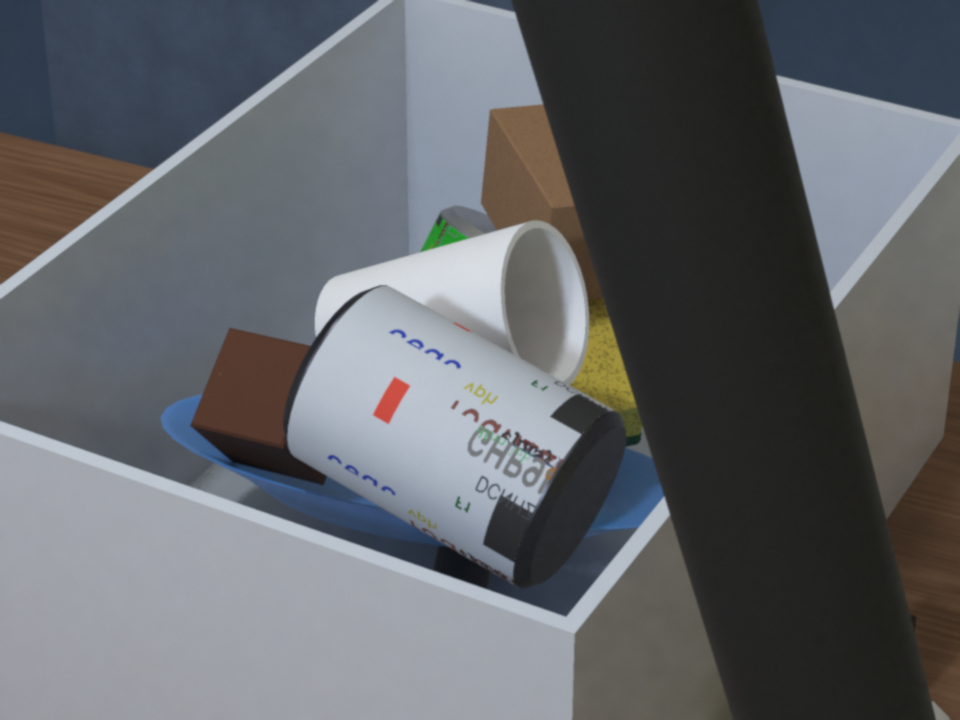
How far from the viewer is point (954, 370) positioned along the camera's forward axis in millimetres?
1271

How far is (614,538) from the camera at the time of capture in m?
1.152

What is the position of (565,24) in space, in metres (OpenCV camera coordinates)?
(0.019, -0.074, 0.562)

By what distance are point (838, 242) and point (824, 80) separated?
6.888 ft

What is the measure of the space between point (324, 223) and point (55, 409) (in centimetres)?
21.5

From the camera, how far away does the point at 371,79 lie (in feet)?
4.055

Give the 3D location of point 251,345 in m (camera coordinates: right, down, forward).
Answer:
(-0.092, -0.006, 1.024)

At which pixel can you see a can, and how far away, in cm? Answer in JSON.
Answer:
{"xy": [453, 434], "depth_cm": 90.9}

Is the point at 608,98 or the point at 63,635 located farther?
the point at 63,635

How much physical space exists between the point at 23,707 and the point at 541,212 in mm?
298

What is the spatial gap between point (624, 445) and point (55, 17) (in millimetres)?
1847

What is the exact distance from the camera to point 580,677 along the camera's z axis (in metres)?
0.854

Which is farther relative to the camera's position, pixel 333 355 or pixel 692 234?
pixel 333 355

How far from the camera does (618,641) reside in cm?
87.9

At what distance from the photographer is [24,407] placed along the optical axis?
1045 millimetres

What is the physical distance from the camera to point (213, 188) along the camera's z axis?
1.131 metres

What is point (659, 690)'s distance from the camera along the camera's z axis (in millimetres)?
935

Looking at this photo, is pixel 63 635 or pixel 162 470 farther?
pixel 162 470
